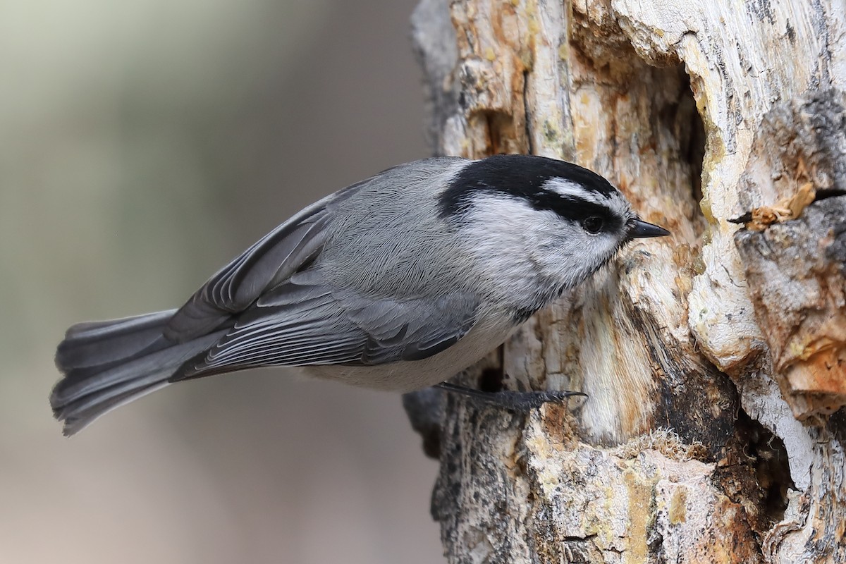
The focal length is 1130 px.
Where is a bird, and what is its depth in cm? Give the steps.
Pixel: (371, 285)
Endpoints: (54, 387), (629, 206)
Span in pixels = √((629 − 54)² + (387 − 206)²) = 603 px
Real span ≈ 12.0 cm
Depth = focal length × real span / span in pixels = 1130 × 12.0 / 603 = 22.5 cm
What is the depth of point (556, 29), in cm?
23.1
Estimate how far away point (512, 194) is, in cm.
21.6
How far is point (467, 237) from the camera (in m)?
0.219
